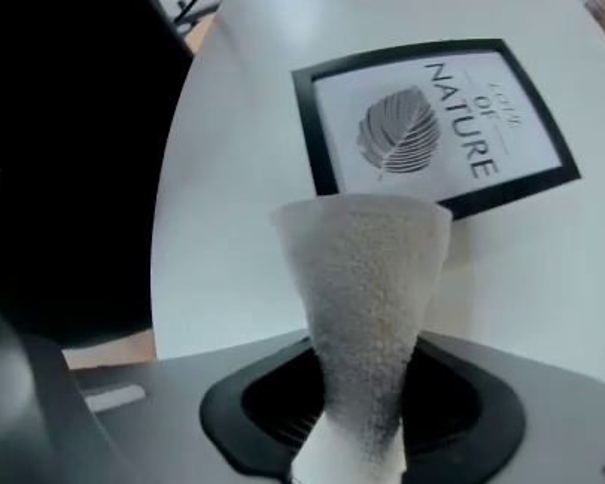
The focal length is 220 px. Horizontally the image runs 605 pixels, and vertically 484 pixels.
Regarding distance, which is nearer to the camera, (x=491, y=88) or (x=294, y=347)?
(x=294, y=347)

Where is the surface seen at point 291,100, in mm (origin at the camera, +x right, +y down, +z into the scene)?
(-14, -108, 157)

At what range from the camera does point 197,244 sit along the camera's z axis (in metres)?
0.17

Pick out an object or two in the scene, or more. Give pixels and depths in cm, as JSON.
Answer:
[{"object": "bench", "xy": [556, 279], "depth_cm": 8.7}, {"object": "cloth", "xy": [362, 291], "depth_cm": 7.8}]

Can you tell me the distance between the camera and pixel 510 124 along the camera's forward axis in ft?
0.34

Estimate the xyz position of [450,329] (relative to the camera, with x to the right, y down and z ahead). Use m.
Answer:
(0.084, 0.056, 0.111)

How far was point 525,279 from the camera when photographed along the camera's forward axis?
0.315 feet

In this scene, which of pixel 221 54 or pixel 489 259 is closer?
pixel 489 259

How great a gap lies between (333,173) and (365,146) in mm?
29

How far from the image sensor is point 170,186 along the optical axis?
0.18m

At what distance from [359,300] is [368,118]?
125mm

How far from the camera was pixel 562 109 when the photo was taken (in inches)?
3.43

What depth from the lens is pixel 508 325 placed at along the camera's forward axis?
0.321ft

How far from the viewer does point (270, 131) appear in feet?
0.52

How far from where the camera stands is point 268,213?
0.498 feet

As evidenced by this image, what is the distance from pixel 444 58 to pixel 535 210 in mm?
145

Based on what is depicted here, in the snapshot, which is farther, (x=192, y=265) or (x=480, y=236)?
(x=192, y=265)

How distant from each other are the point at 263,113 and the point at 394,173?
0.11 metres
